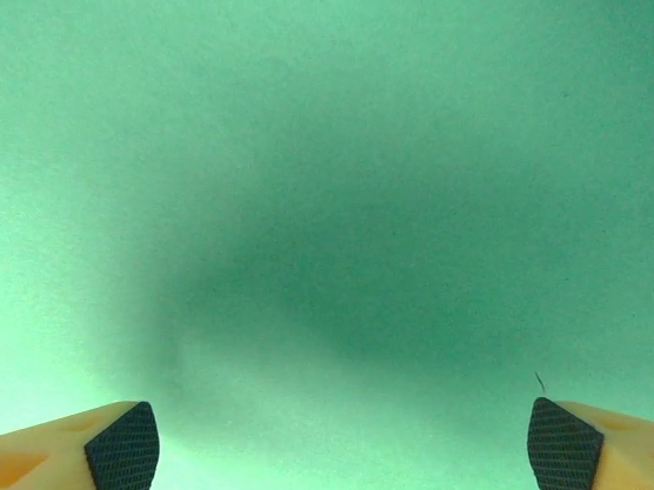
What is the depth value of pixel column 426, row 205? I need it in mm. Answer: Somewhere near 106 mm.
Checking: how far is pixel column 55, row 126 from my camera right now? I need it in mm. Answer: That's 101 mm.
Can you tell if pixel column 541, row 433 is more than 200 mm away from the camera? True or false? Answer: False.
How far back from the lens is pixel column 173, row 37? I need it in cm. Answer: Its depth is about 9.9 cm.
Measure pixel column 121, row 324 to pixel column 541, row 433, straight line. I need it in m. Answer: Approximately 0.094 m.
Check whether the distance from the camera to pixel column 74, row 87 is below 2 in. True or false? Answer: False.
